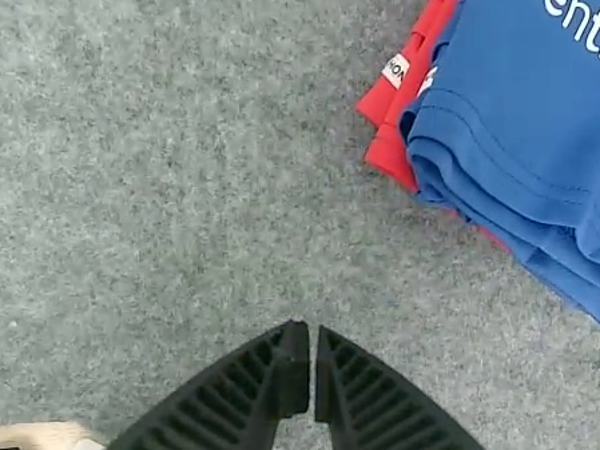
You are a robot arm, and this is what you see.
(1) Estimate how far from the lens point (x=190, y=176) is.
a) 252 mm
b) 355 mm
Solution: a
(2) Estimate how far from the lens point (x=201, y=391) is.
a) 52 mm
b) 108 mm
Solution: b
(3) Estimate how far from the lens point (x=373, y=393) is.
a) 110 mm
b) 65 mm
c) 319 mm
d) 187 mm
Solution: a
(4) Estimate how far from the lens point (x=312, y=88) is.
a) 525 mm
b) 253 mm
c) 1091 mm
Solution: b
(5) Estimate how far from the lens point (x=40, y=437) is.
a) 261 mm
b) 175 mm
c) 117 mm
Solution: a
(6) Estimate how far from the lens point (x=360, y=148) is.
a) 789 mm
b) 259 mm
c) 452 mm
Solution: b
